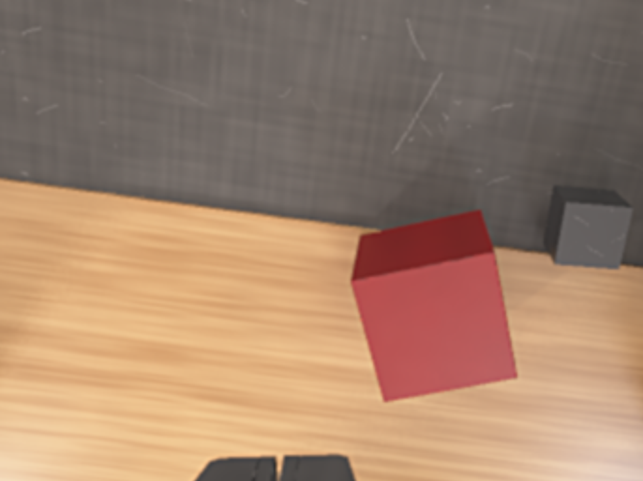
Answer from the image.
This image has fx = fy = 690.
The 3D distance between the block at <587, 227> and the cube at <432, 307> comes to sixty-three millimetres.
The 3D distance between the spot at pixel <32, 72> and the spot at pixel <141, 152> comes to forty-five millimetres.
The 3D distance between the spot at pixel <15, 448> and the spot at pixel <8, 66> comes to one hundred sixty-five millimetres.
